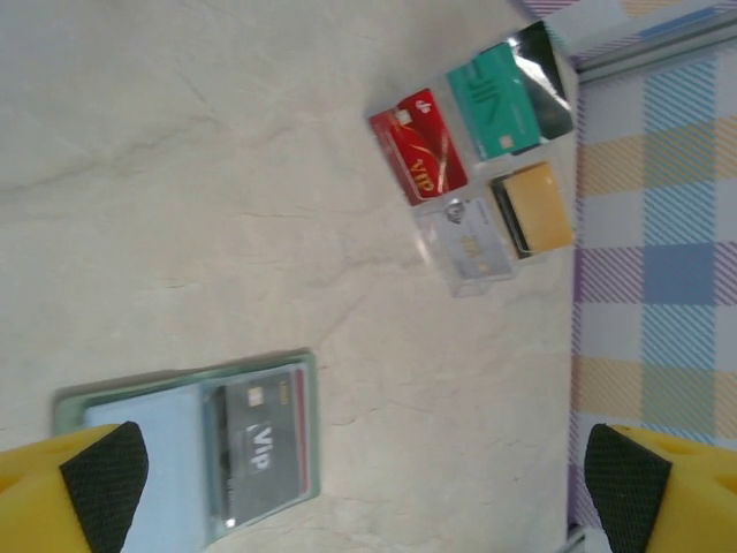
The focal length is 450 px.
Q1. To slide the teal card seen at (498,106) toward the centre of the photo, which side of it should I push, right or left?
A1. Right.

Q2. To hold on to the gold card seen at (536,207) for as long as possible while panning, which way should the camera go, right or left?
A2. Right.

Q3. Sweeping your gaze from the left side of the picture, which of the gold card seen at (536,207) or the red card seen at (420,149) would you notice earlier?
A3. The red card.

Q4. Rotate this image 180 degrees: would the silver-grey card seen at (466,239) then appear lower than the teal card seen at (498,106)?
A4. No.

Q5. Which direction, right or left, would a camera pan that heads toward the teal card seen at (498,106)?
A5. Right.

